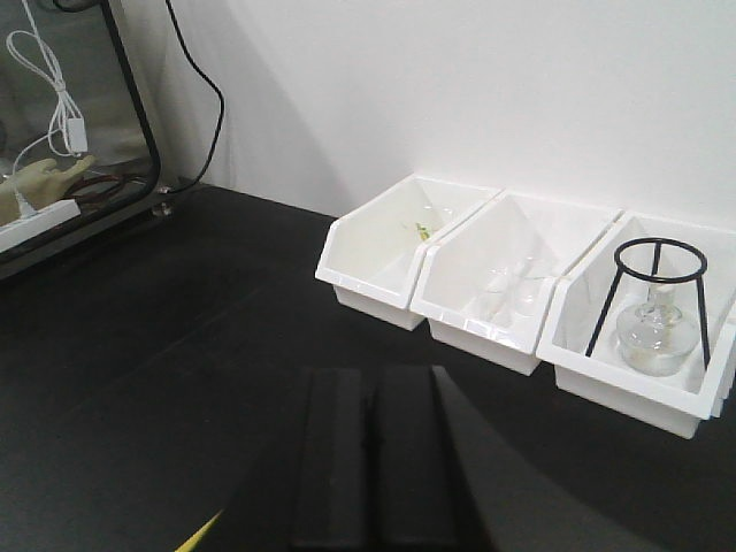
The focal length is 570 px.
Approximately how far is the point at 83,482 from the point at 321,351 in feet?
0.94

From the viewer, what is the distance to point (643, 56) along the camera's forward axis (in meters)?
0.60

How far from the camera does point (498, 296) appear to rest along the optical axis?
746 mm

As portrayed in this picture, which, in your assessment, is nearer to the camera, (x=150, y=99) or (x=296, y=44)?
(x=296, y=44)

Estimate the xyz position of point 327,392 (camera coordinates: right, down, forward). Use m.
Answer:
(-0.007, 0.024, 0.101)

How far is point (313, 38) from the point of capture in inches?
34.75

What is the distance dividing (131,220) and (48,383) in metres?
0.46

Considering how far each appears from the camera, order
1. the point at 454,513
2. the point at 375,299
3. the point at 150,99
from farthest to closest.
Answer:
the point at 150,99
the point at 375,299
the point at 454,513

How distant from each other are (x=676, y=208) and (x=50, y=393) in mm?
780

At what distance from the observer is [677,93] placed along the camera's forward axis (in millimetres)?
594

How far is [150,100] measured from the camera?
108.2 centimetres

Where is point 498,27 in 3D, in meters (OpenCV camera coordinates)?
(0.158, -0.276, 0.684)

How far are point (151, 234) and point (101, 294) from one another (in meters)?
0.21

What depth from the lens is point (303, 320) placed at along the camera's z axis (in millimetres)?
776

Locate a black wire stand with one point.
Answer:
[704, 322]

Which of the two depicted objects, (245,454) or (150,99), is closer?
(245,454)

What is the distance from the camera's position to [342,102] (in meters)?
0.91

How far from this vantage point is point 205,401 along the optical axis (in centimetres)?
66.1
